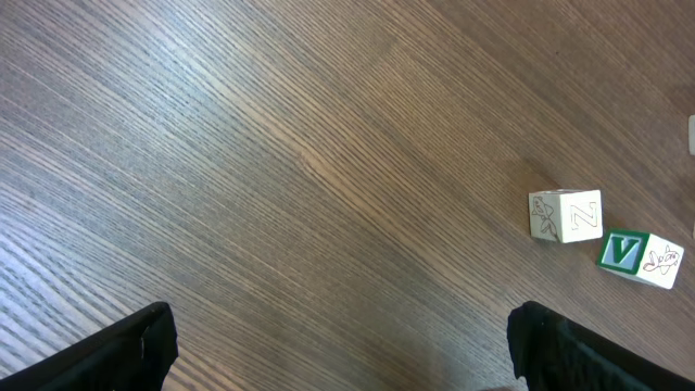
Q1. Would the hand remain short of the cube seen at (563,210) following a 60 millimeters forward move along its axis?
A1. Yep.

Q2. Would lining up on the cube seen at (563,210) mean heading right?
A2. Yep.

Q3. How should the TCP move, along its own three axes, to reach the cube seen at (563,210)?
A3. 130 millimeters right, 29 millimeters down and 116 millimeters forward.

